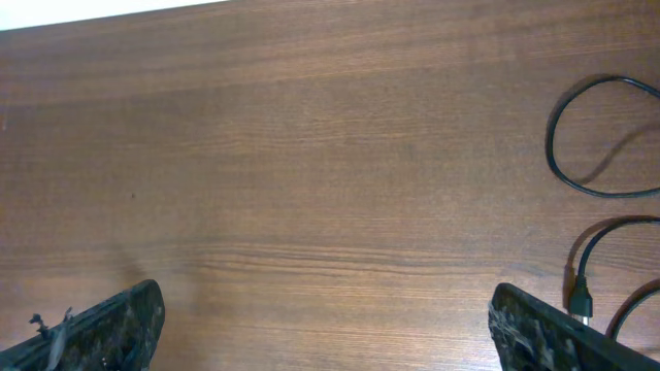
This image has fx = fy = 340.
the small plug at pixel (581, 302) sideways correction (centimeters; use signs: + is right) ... 28.0
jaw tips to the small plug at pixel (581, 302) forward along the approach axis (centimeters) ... 21.0
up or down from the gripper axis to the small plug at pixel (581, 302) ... down
